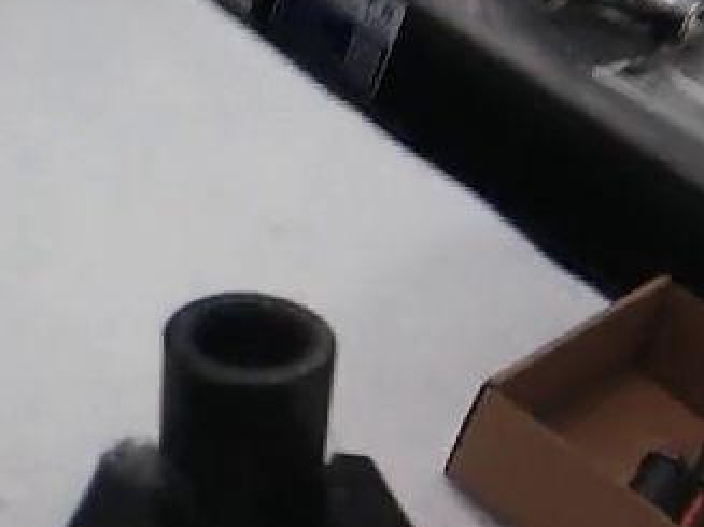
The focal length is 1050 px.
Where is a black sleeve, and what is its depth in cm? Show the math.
Location: (244, 459)
Endpoints: (159, 461), (322, 470)
Span in pixels = √((322 − 159)² + (470 − 461)²) = 163 px
Real span ≈ 1.7 cm
Distance = focal length × real span / span in pixels = 1050 × 1.7 / 163 = 11.0 cm
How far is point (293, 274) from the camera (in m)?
0.492
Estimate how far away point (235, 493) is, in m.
0.106
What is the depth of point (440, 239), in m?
0.546
